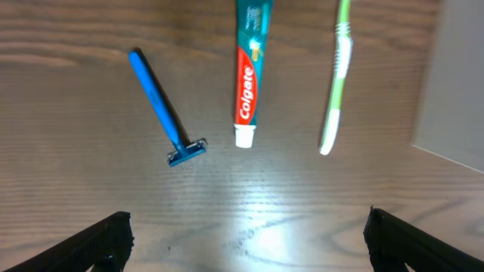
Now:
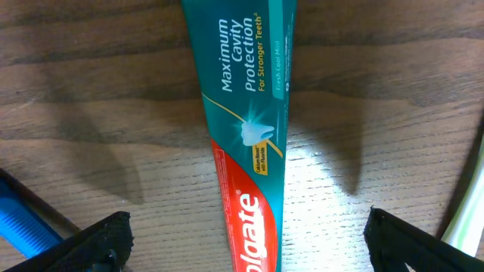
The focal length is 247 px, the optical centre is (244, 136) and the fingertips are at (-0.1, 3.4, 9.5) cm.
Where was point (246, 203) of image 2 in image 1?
[247, 71]
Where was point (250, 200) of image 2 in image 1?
[249, 70]
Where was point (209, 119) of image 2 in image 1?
[239, 37]
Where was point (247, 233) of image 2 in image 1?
[245, 85]
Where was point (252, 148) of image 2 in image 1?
[252, 50]
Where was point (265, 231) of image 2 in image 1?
[253, 85]
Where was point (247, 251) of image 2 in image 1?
[244, 95]
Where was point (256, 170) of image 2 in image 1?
[253, 58]
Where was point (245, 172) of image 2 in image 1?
[249, 59]
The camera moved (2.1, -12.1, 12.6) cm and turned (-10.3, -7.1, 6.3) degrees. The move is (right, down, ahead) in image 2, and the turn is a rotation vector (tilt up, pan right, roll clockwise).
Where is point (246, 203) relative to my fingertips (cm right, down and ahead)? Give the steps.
In image 1: (247, 71)
Lens distortion: small
Corrected for the turn = (247, 71) rotated by (10.3, 7.1, -6.3) degrees = (269, 18)
Disparity in y = 18 - 203 = -185 px
Pixels from centre = 18 - 136 = -118 px
Depth = (focal length · move down - pixels from centre · move ahead) / disparity = (247 · (-12.1) - (-118) · 12.6) / (-185) = (-2988.7 - (-1486.8)) / (-185) = -1501.9 / (-185) = 8.1 cm
Right of the camera = (x - centre x) · depth / focal length = (246 - 244) · 8.1 / 247 = 0.1 cm
Down from the camera = (y - centre y) · depth / focal length = (203 - 136) · 8.1 / 247 = 2.2 cm
From the fingertips = (right, down, depth) - fingertips = (0.1, 2.2, 8.1) - (-0.1, 3.4, 9.5) = (0.2, -1.2, -1.4) cm
Is that point where the fingertips would close? maybe
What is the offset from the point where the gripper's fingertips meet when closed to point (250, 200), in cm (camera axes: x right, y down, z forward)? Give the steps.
In image 1: (249, 70)
Lens distortion: small
Corrected for the turn = (249, 70) rotated by (10.3, 7.1, -6.3) degrees = (271, 17)
Disparity in y = 17 - 200 = -183 px
Pixels from centre = 17 - 136 = -119 px
Depth = (focal length · move down - pixels from centre · move ahead) / disparity = (247 · (-12.1) - (-119) · 12.6) / (-183) = (-2988.7 - (-1499.4)) / (-183) = -1489.3 / (-183) = 8.1 cm
Right of the camera = (x - centre x) · depth / focal length = (250 - 244) · 8.1 / 247 = 0.2 cm
Down from the camera = (y - centre y) · depth / focal length = (200 - 136) · 8.1 / 247 = 2.1 cm
From the fingertips = (right, down, depth) - fingertips = (0.2, 2.1, 8.1) - (-0.1, 3.4, 9.5) = (0.3, -1.3, -1.4) cm
Is that point where the fingertips would close? maybe
